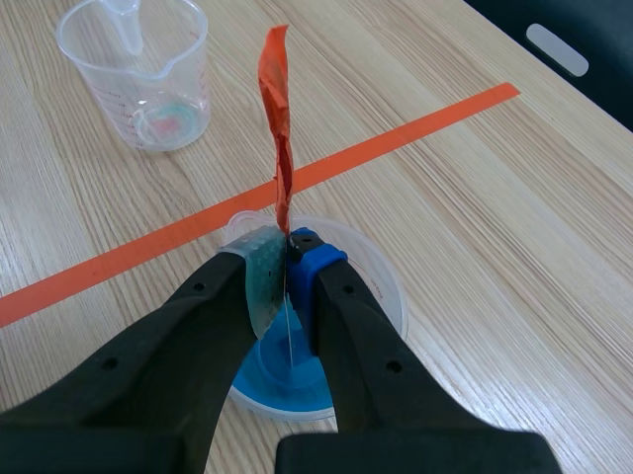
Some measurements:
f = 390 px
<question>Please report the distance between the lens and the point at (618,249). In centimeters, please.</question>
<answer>About 30.6 cm.</answer>
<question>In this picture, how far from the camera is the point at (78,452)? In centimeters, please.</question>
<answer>It's roughly 4.4 cm from the lens.</answer>
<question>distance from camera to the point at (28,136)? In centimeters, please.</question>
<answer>Close to 30.6 cm.</answer>
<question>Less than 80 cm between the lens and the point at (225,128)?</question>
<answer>Yes</answer>
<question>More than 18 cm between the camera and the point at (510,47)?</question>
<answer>Yes</answer>
